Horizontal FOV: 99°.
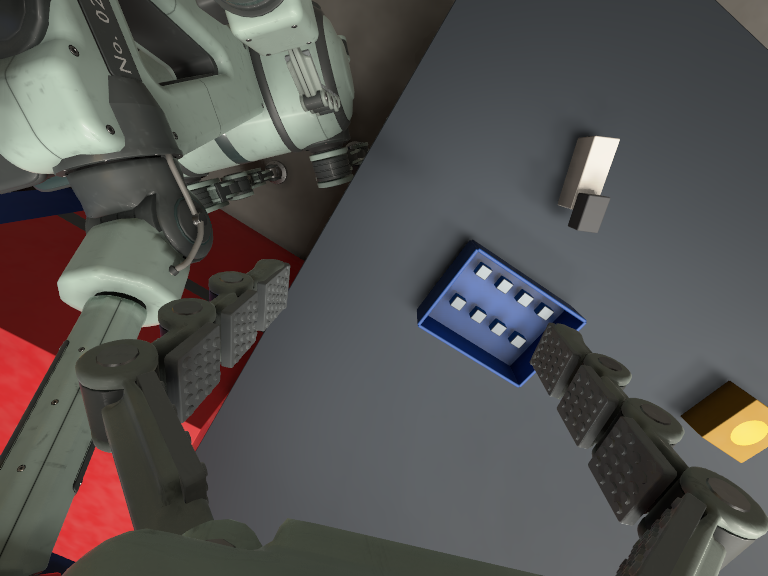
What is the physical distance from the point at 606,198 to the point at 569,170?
0.279 ft

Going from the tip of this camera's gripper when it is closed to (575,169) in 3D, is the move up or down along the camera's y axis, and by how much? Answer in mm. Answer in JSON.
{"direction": "up", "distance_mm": 188}

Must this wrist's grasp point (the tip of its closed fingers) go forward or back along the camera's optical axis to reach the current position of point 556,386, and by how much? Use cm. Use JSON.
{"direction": "back", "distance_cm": 2.0}

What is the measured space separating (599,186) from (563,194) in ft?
0.168

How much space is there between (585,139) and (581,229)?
0.131 meters

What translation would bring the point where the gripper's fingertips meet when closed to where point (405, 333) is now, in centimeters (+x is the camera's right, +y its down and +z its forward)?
(2.9, 7.7, 48.8)

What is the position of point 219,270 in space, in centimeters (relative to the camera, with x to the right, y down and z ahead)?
(-54.6, -5.8, 107.9)

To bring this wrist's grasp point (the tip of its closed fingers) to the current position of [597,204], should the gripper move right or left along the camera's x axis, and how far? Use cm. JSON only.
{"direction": "right", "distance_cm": 27.9}

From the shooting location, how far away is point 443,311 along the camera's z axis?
23.91 inches

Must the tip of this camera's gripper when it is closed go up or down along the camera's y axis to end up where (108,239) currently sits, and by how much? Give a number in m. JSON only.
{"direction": "up", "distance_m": 0.057}

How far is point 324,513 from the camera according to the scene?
0.854 meters

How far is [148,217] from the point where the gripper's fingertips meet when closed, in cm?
32.2

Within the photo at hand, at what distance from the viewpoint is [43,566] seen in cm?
20.2

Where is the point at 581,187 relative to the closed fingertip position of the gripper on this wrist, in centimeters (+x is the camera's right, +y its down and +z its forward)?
(27.1, -15.7, 32.0)

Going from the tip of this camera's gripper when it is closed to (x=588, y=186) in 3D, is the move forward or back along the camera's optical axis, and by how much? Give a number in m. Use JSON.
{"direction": "forward", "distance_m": 0.319}

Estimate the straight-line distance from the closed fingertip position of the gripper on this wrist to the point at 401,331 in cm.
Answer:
49.3

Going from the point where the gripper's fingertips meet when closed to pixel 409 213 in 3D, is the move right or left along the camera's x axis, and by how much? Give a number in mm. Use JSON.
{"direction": "right", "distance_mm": 30}

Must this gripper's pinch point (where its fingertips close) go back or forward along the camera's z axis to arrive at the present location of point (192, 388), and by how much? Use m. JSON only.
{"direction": "back", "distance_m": 0.062}

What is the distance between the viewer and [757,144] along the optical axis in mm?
476

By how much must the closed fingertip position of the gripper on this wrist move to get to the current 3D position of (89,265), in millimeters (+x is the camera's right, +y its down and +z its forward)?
(-274, -32, 139)
